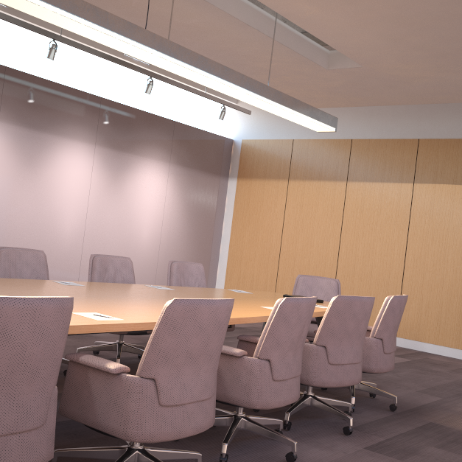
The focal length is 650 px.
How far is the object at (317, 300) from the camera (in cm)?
618.0
